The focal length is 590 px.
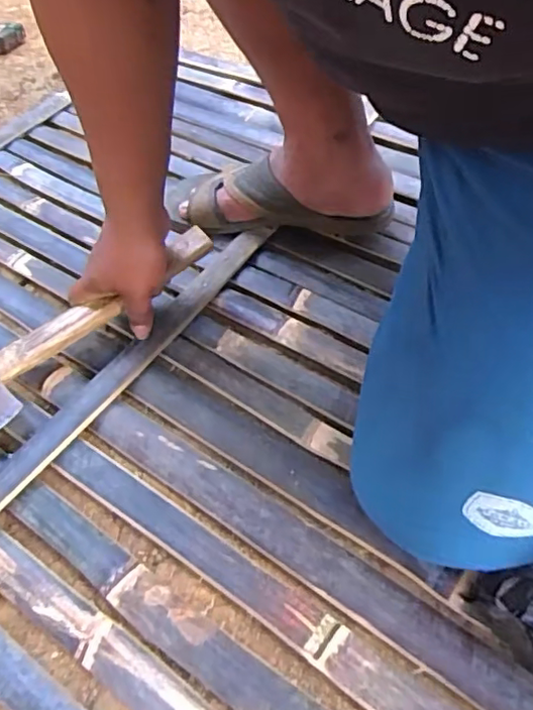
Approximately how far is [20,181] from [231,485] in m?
0.510

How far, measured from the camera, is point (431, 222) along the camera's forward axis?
1.247 ft

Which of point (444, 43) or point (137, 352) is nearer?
point (444, 43)

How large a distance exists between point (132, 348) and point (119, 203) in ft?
0.510

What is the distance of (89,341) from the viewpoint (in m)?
0.574

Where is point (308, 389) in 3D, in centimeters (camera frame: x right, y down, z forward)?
(3.7, 2.7, 57.0)

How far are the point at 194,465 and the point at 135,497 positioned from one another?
2.16 inches

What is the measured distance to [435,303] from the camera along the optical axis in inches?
14.45

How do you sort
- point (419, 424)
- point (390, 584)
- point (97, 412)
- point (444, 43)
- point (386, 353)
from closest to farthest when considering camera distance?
point (444, 43) < point (419, 424) < point (386, 353) < point (390, 584) < point (97, 412)

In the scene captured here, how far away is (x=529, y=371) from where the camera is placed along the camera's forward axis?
32.2 cm

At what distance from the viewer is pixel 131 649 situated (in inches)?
17.36

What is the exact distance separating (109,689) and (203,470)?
6.46 inches

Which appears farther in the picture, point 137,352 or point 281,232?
point 281,232

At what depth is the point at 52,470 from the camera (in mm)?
525

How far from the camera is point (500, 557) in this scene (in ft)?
1.290

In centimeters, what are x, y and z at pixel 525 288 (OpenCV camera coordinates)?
(13.3, -3.8, 32.0)

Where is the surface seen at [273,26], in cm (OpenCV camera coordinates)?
(0.6, -29.4, 49.3)

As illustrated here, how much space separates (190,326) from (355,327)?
167mm

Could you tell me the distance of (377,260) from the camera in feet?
2.225

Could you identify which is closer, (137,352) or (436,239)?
(436,239)

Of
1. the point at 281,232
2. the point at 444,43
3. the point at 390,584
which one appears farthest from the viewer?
the point at 281,232

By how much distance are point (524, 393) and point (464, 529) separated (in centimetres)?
10.0

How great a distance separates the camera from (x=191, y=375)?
57.9cm
